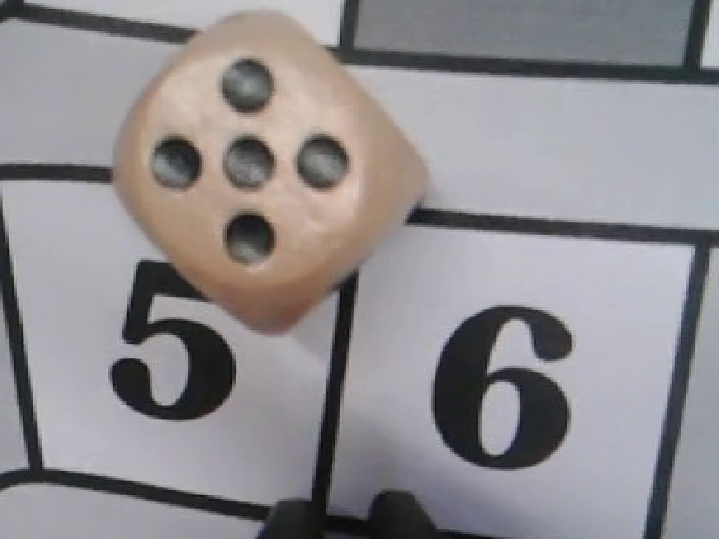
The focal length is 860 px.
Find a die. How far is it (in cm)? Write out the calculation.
Pixel: (264, 171)
Opposite edges: (162, 70), (358, 266)
Size in pixels = sqrt((358 - 162)^2 + (266 - 70)^2) = 277 px
True size: about 3.0 cm
Distance from the camera = focal length * true size / size in pixels = 860 * 3.0 / 277 = 9.3 cm
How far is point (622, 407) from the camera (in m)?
0.120
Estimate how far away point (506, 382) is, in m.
0.122
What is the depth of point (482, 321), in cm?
12.1
